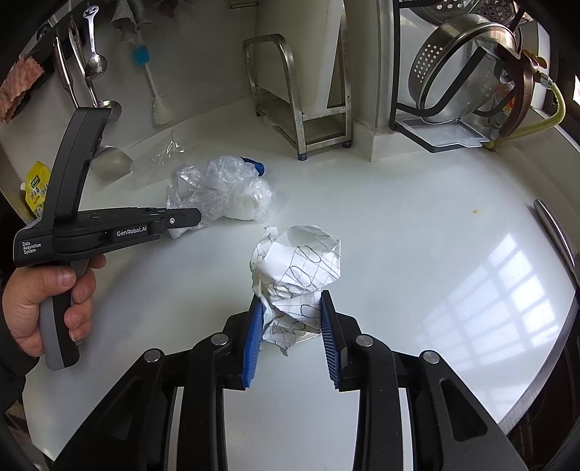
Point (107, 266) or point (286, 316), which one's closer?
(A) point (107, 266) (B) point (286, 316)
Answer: B
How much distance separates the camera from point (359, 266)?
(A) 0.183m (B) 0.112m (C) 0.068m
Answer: A
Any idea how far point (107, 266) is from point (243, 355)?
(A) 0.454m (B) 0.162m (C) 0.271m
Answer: C
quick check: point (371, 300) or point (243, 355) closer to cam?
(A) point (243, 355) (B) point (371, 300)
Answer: A
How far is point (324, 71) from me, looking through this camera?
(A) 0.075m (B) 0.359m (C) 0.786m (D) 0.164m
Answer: D
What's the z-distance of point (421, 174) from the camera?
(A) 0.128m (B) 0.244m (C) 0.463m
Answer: B
